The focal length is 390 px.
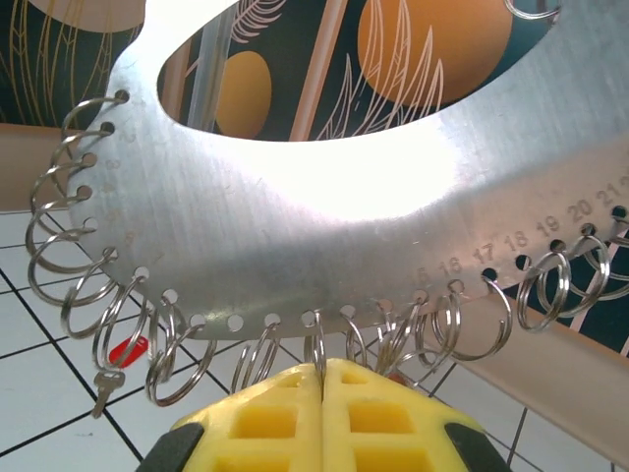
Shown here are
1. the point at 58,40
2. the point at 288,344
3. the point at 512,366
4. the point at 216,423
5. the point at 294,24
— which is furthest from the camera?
the point at 294,24

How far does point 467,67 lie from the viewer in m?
0.535

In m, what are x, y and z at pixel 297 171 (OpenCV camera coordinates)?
(-0.005, -0.019, 0.108)

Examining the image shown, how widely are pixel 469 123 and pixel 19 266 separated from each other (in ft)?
1.792

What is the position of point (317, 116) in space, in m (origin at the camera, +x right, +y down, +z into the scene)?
(0.007, -0.219, 0.687)

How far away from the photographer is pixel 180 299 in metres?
0.108

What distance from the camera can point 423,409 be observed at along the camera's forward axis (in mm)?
67

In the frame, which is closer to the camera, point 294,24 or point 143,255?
point 143,255

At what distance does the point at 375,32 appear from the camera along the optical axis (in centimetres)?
60.4

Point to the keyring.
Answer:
[319,344]

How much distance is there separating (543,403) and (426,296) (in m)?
0.543

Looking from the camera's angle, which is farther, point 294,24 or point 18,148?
point 294,24

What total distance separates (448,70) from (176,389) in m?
0.534

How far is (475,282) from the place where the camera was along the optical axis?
0.105m

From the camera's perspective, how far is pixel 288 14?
0.695 m

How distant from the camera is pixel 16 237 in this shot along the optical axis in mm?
522

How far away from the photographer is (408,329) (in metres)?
0.103

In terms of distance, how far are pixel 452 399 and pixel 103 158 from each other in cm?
49.1
